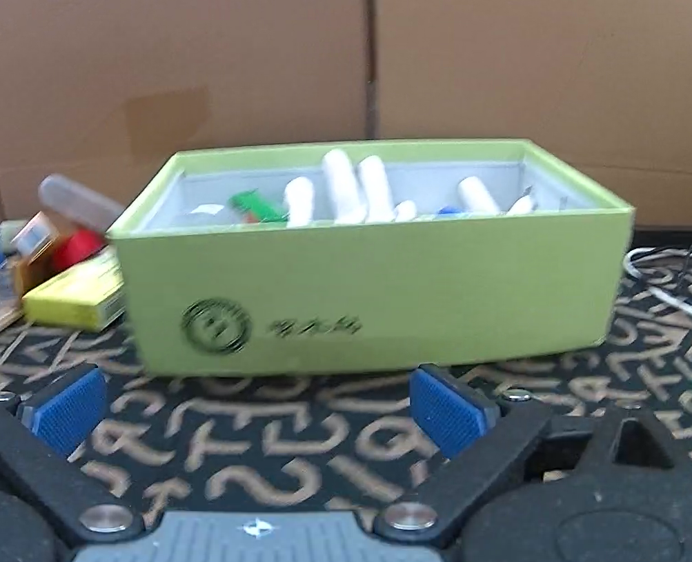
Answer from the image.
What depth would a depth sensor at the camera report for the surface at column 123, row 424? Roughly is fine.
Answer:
229 millimeters.
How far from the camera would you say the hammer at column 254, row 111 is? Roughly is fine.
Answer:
No hammer visible.
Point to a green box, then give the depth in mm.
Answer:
column 373, row 294, 256 millimeters
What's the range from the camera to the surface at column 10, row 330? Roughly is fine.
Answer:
298 millimeters.
